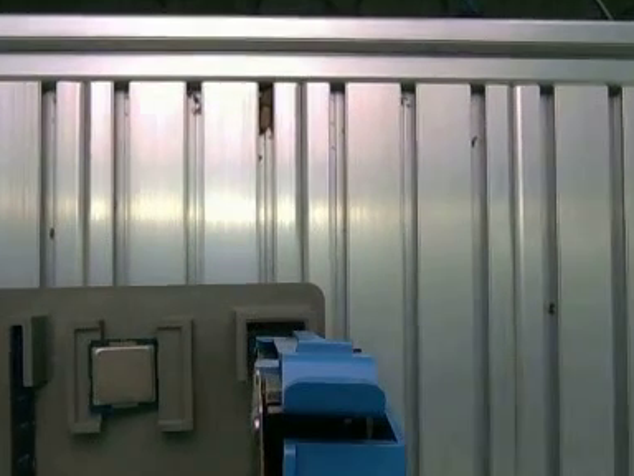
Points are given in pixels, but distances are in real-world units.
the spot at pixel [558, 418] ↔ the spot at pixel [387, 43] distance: 0.233 m
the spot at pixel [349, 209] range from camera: 0.370 m
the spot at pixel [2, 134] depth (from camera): 0.352 m
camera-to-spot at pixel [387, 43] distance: 0.380 m
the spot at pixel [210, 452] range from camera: 0.339 m
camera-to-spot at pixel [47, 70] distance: 0.357 m
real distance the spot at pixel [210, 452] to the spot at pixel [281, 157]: 0.165 m
